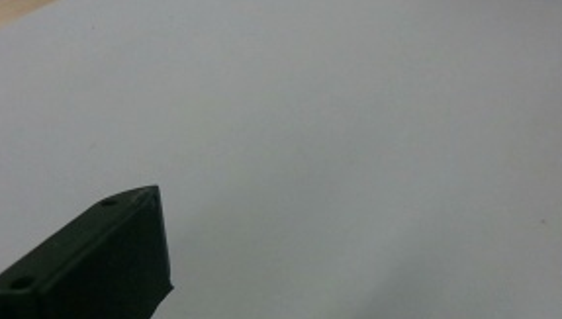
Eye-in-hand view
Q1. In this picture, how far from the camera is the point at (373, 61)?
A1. Estimated at 25.0 centimetres.

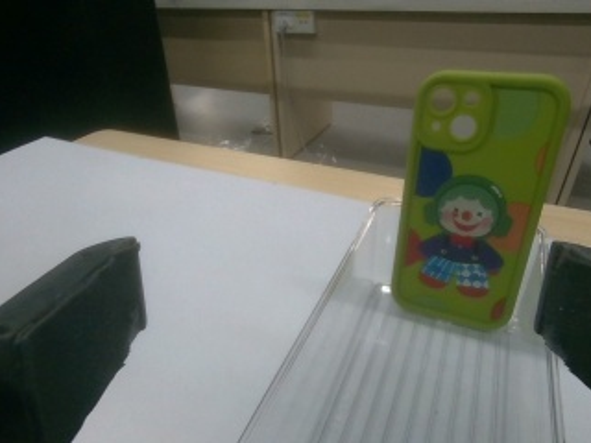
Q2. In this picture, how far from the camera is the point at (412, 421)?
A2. Estimated at 21.3 centimetres.

